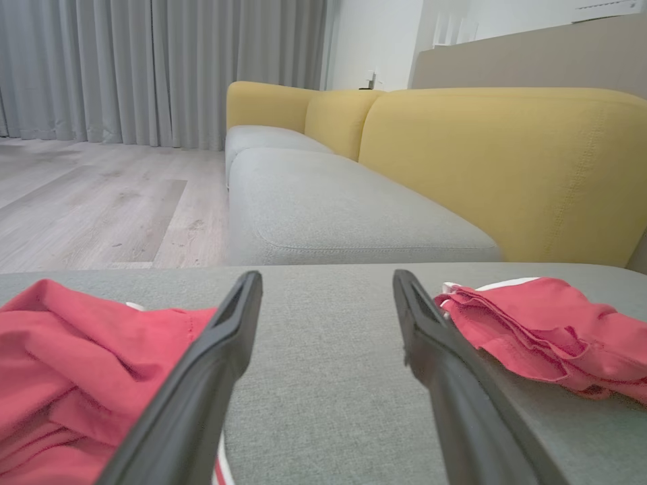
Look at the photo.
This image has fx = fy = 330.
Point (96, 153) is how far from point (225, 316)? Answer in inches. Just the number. 128.8
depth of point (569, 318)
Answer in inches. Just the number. 9.7
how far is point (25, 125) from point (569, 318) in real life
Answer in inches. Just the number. 160.2
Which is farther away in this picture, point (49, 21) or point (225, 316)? point (49, 21)
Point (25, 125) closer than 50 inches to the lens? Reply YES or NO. NO
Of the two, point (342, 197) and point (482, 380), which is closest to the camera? point (482, 380)
